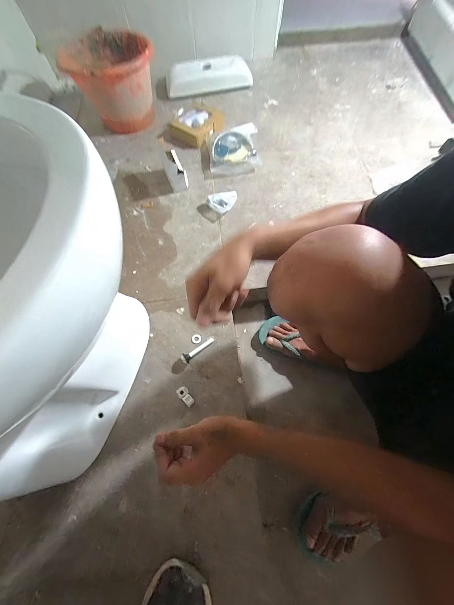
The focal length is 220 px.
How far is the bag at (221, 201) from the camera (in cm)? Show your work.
Opposite edges: (206, 200), (236, 200)
Actual span ≈ 9.1 cm
Span in the image = 236 - 206 = 30 px
Distance from the camera = focal length × actual span / span in the image = 220 × 9.1 / 30 = 66.7 cm
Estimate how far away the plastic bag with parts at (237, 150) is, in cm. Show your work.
Opposite edges: (209, 150), (256, 150)
Actual span ≈ 15.9 cm
Span in the image = 256 - 209 = 47 px
Distance from the camera = focal length × actual span / span in the image = 220 × 15.9 / 47 = 74.4 cm
